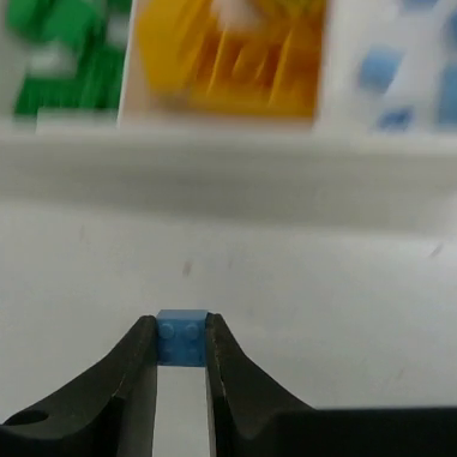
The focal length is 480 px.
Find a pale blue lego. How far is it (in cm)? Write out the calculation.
Pixel: (179, 326)
Edge pixels: (181, 310), (181, 366)
Apparent size = 366 - 310 = 56 px
Physical size: about 1.8 cm
Depth = focal length * physical size / apparent size = 480 * 1.8 / 56 = 15.4 cm
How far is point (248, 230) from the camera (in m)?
0.259
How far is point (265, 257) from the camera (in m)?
0.256
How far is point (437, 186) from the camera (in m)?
0.234
